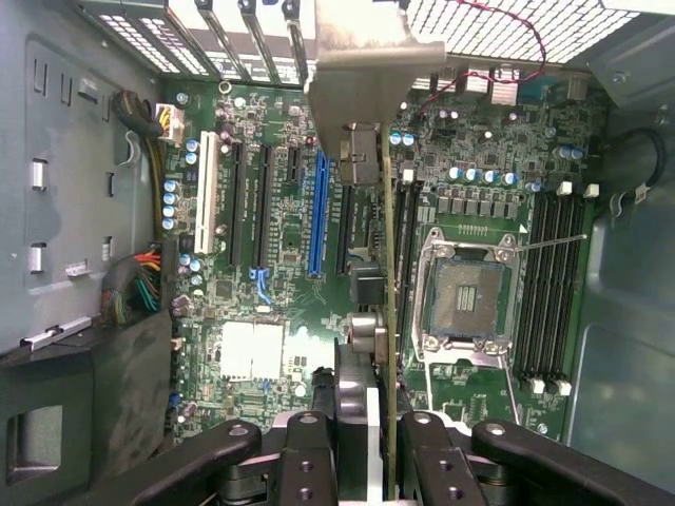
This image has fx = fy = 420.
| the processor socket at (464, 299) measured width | 7.8cm |
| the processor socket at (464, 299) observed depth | 31.4cm |
